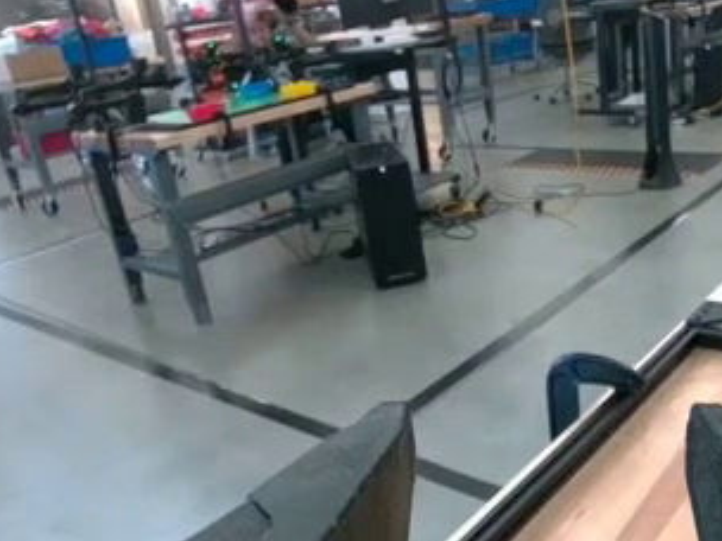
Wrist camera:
measured depth of the spot at pixel (530, 39)	602 cm
the spot at pixel (326, 224) camera depth	475 cm
more remote of the spot at pixel (288, 100) and the spot at pixel (8, 193)	the spot at pixel (8, 193)
the spot at pixel (423, 226) distance from viewpoint	447 cm
depth order the spot at pixel (602, 437) vs the spot at pixel (274, 105) - farther	the spot at pixel (274, 105)
the spot at pixel (530, 39) to the spot at pixel (602, 437) dist	581 cm
distance the spot at pixel (326, 224) to the spot at pixel (274, 105)	134 cm
the spot at pixel (8, 193)–the spot at pixel (288, 100) distance	381 cm
